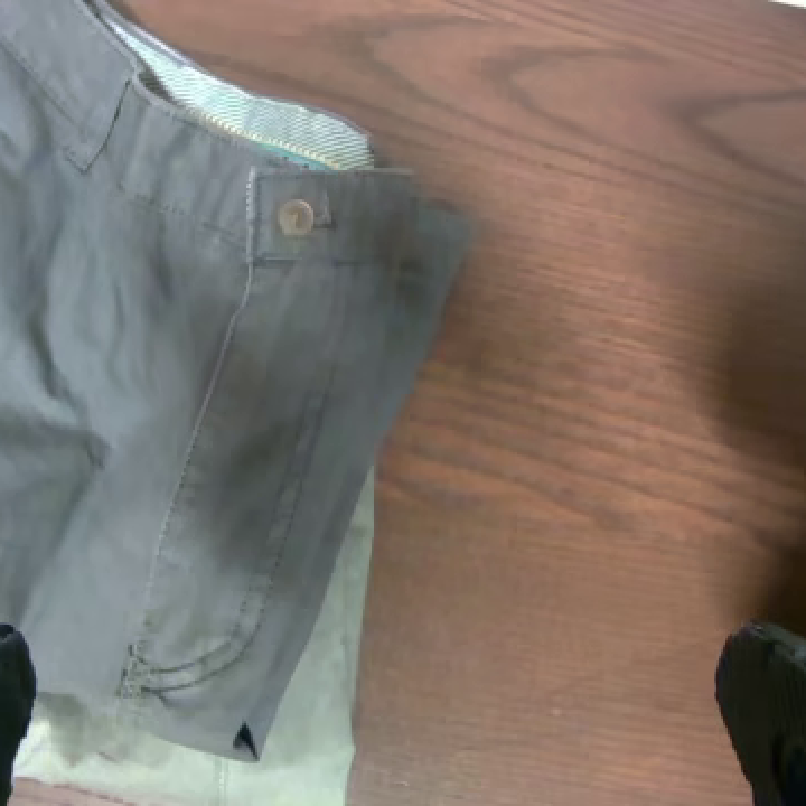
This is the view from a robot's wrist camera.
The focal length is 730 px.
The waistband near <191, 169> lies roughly twenty-four centimetres from the fingertips.
